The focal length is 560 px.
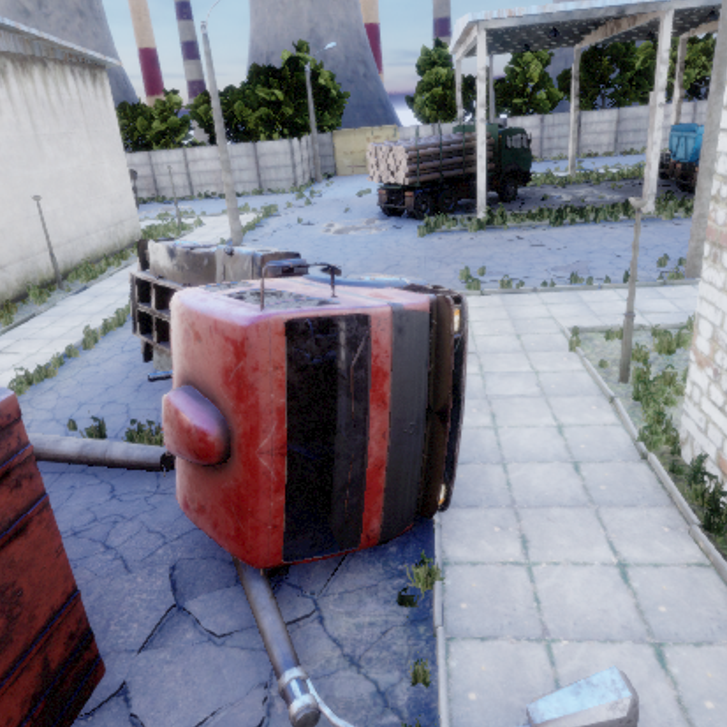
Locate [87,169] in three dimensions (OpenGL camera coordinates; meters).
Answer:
(-11.53, 8.15, -22.83)

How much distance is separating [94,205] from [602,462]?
22.7 m

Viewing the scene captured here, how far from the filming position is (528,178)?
1168 inches

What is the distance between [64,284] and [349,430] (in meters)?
18.6

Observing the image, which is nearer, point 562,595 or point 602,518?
point 562,595

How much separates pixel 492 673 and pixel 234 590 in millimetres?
2912

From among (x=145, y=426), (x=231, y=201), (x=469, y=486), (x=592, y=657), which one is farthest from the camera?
(x=231, y=201)

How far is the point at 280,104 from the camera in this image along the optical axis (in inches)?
1633

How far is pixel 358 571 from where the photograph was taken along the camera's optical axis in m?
6.79

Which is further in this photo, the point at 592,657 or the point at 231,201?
the point at 231,201

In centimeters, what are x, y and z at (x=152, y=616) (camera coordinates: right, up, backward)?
(-229, -272, -630)

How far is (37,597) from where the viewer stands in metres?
4.86

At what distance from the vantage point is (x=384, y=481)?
6513 mm

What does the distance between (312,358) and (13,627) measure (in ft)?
11.5

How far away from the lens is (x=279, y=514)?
238 inches

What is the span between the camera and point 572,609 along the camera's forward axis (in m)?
6.08

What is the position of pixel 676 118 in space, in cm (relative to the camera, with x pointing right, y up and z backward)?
(1903, 1497, -3341)

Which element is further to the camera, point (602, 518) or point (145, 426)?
point (145, 426)

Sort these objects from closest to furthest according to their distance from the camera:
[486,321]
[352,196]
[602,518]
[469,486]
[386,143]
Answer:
[602,518] < [469,486] < [486,321] < [386,143] < [352,196]

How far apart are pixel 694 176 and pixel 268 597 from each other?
2792 cm

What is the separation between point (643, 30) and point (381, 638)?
35.6m

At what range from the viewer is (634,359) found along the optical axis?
1122 cm

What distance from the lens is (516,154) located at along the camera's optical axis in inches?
1127
